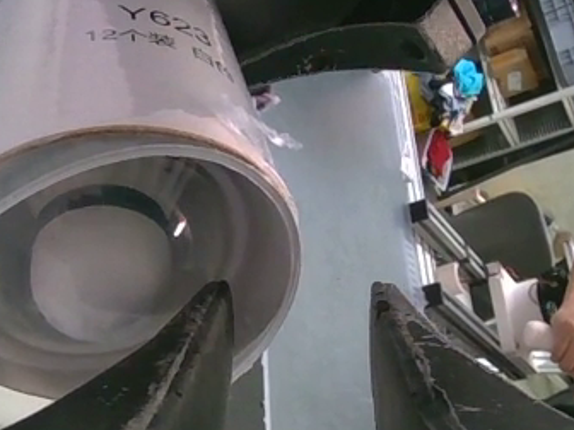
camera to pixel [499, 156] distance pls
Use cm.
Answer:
About 444.2 cm.
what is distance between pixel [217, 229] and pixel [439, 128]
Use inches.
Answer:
That's roughly 164.5 in.
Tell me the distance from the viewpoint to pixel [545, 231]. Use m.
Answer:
Depth: 2.142 m.
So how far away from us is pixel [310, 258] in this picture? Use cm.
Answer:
Maybe 66.1 cm.
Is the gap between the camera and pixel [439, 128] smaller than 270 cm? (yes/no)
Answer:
No.
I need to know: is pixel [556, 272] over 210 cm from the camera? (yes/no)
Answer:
No.
